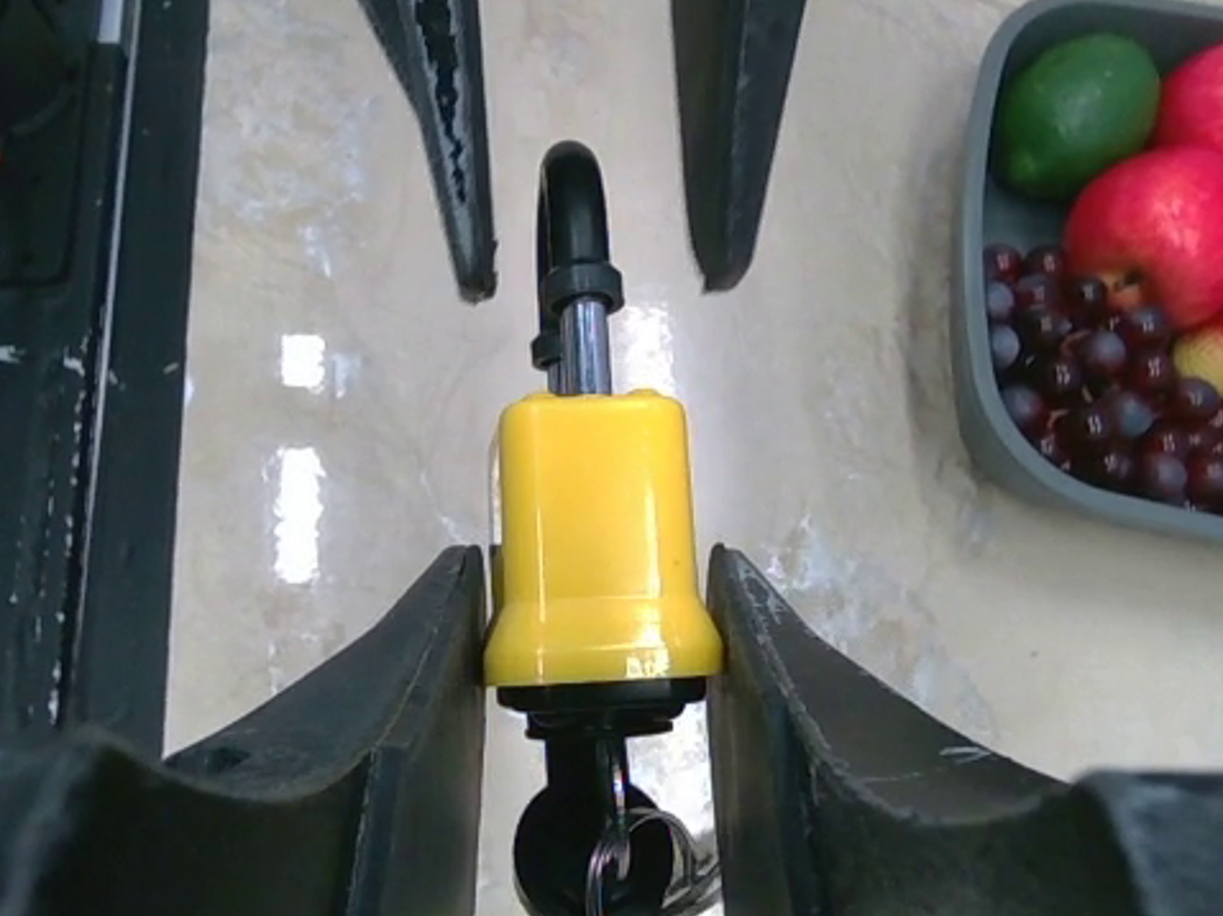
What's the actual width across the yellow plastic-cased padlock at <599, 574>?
2.2 centimetres
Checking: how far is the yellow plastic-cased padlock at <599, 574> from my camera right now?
11.7 centimetres
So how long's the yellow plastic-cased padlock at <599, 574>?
3.4 centimetres
